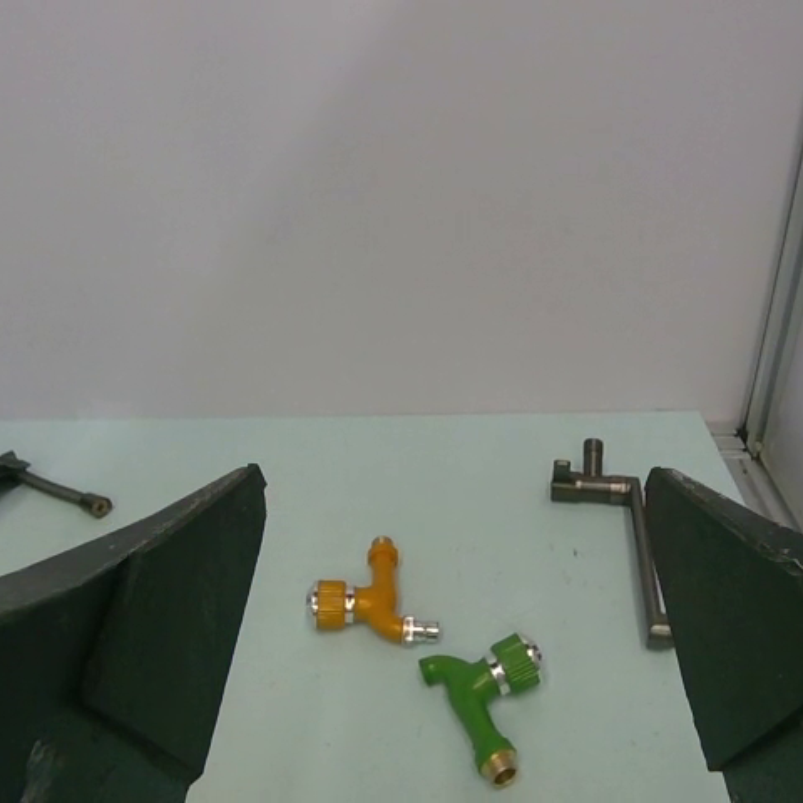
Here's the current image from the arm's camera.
Is it necessary for the orange faucet at (x=338, y=603) to move right to become aligned with the motionless gripper? True or false?
Answer: True
Are the robot's fingers to the right of the green faucet at (x=509, y=670)? True or false?
Answer: False
